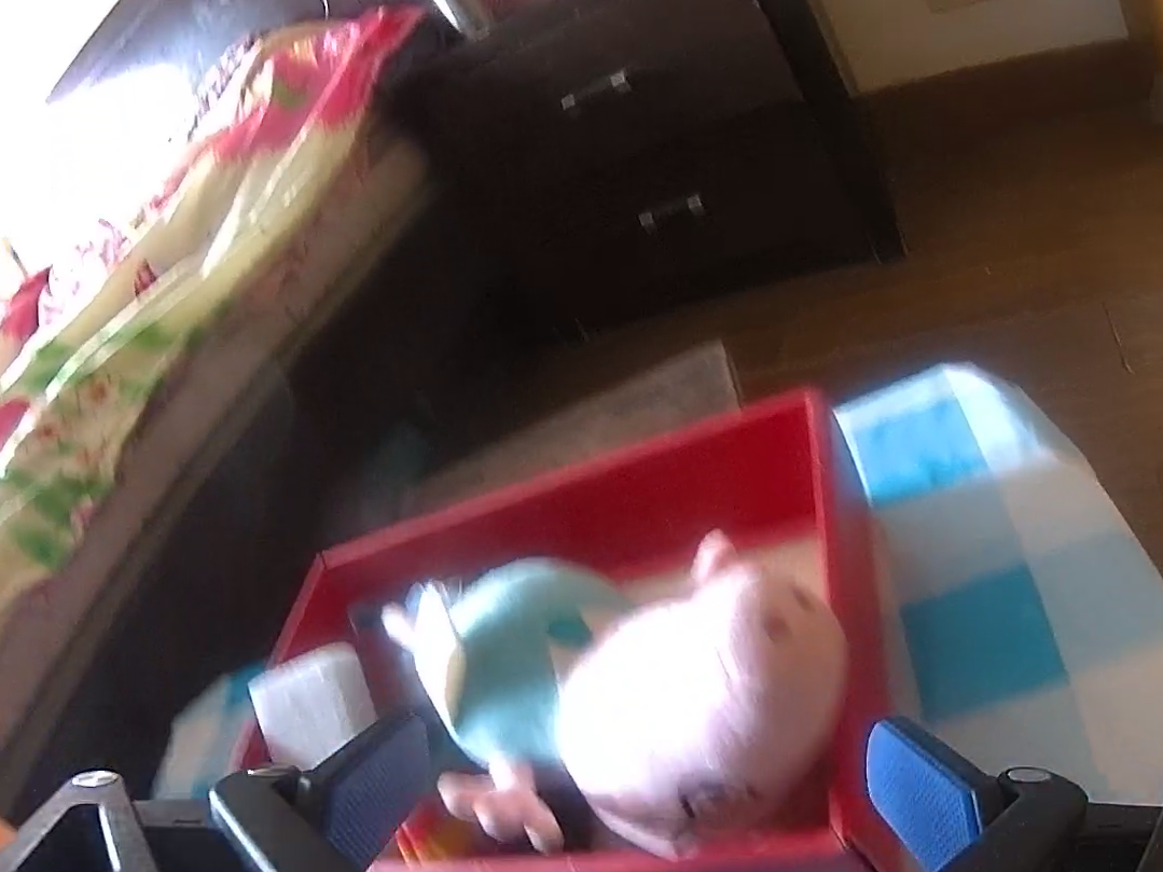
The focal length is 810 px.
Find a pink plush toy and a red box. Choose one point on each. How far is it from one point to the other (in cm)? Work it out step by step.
Pink plush toy: at (690, 722), depth ≈ 19.6 cm
Red box: at (767, 474), depth ≈ 33.8 cm
Difference across the image ≈ 8.3 cm
Depth difference = 33.8 - 19.6 = 14.2 cm
Distance = √(difference across the image² + depth difference²) = √(8.3² + 14.2²) = 16.4 cm
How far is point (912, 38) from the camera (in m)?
1.042
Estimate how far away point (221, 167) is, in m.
0.890
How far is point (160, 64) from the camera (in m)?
1.195
